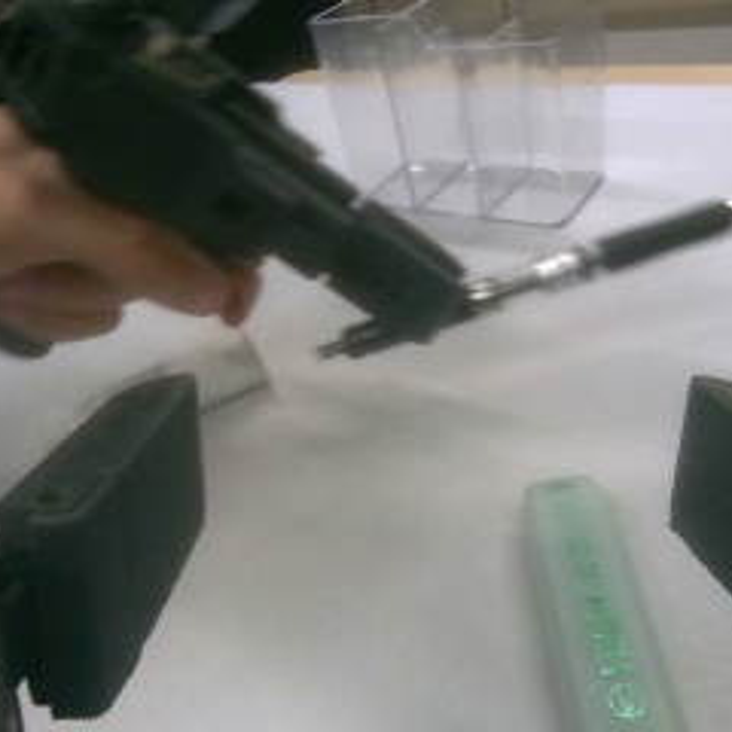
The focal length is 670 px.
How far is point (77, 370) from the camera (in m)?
0.319
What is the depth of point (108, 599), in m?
0.069
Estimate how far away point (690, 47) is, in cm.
158.8
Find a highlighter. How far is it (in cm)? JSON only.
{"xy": [596, 608], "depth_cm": 15.7}
